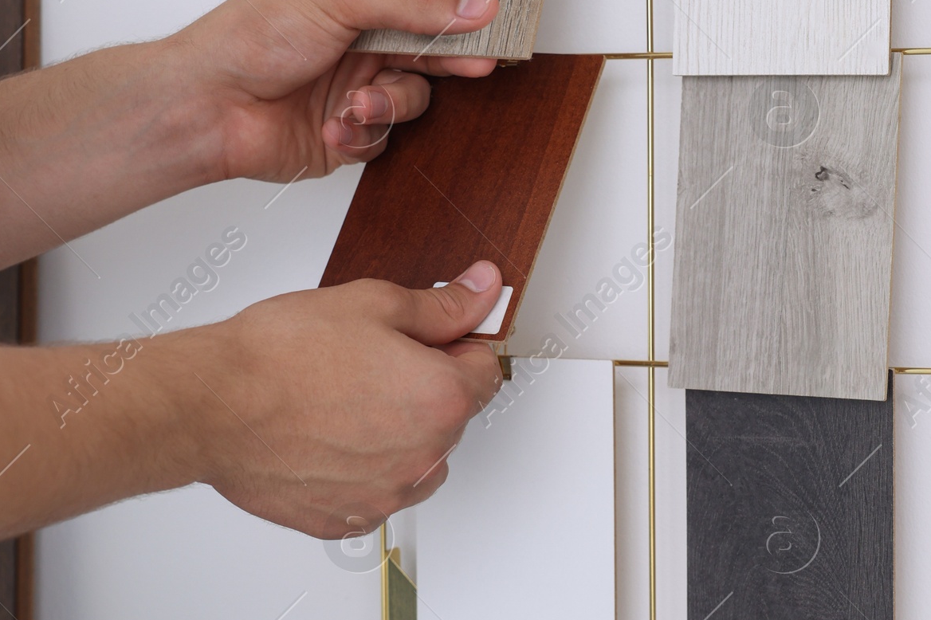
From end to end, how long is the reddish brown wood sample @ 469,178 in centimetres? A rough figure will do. I'd guess 17 centimeters.
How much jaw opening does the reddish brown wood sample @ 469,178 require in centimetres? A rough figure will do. Close to 8 centimeters.
